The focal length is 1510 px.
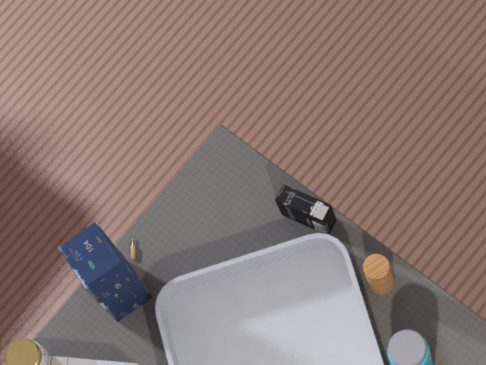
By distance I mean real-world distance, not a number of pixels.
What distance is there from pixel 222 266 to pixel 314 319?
0.540ft

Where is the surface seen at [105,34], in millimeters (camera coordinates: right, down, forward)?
(-330, -356, 3646)

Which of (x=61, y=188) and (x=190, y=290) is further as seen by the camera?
(x=61, y=188)

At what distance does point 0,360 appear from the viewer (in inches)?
133.83

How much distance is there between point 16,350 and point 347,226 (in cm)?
55.4

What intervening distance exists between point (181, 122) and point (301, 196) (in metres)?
1.199

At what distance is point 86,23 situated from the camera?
3667 millimetres

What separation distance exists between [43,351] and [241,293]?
0.324 meters

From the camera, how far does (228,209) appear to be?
8.057 ft

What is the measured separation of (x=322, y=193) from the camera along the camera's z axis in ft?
11.157

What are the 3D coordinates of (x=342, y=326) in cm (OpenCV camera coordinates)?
(15.5, 22.3, 234.9)

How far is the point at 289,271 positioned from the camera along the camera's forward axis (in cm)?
239.6

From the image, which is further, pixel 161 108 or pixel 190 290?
pixel 161 108

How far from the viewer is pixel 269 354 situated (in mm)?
2354

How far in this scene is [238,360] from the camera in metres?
2.360

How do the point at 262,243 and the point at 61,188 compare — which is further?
the point at 61,188

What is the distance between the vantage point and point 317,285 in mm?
2380
